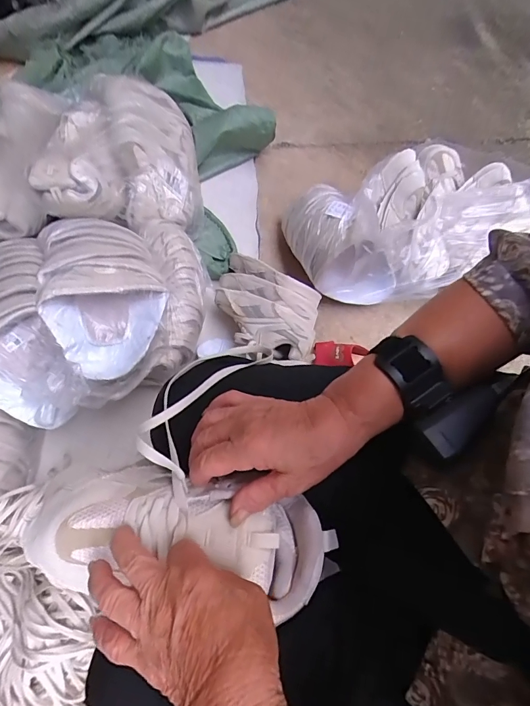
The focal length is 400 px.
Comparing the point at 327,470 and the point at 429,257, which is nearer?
the point at 327,470

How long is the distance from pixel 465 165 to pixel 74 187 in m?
0.867

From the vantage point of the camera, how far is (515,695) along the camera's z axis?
0.757 feet

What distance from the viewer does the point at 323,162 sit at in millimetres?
1112

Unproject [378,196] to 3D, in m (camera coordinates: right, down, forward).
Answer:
(0.247, -0.342, 0.861)

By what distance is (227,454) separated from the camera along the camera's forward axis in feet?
0.912

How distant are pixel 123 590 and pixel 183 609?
0.166 feet

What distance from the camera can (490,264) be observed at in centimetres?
28.8

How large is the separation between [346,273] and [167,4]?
1.111 metres

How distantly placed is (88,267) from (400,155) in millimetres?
654

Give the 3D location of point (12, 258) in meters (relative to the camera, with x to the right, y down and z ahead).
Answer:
(-0.469, -0.177, 0.736)

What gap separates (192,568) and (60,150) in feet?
2.571

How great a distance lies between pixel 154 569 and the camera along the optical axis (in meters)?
0.256

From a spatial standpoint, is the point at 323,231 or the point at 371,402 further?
the point at 323,231

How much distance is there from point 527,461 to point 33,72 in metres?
1.422

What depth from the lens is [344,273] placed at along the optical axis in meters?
0.792

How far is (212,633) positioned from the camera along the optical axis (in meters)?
0.220

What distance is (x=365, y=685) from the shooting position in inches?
11.29

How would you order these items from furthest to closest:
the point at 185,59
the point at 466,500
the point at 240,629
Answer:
the point at 185,59 → the point at 466,500 → the point at 240,629

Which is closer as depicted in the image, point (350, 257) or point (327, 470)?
point (327, 470)

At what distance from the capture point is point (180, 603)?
0.231m

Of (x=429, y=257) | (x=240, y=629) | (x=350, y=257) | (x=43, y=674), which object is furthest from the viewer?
(x=429, y=257)

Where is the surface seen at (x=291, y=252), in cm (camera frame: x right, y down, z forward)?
(6.2, -23.2, 91.4)
